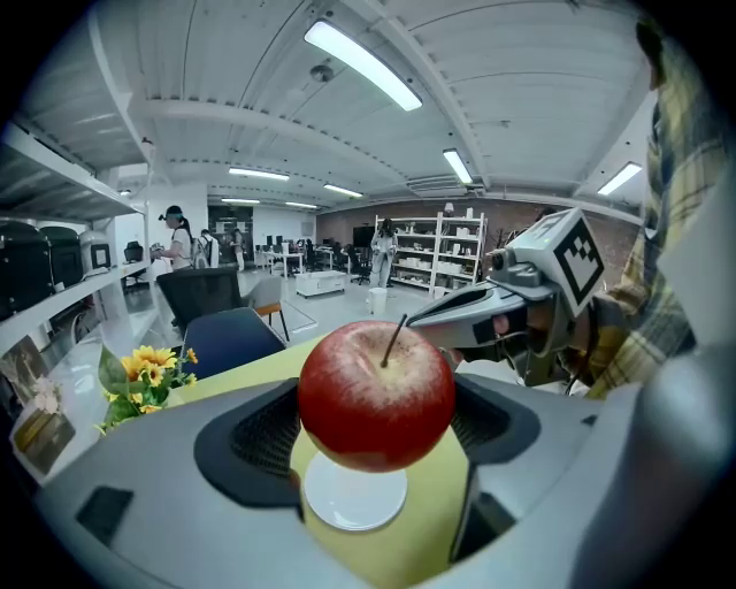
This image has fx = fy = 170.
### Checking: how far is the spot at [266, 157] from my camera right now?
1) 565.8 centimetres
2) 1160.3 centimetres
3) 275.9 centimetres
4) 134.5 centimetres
3

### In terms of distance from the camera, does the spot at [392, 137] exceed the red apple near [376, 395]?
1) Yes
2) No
1

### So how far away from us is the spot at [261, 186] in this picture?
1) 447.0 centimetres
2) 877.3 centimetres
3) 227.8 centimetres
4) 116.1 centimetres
1

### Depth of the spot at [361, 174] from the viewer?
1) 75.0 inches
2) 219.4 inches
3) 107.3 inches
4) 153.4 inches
4

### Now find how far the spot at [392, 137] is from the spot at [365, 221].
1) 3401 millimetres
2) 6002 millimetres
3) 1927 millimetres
1

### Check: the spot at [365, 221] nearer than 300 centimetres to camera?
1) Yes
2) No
2

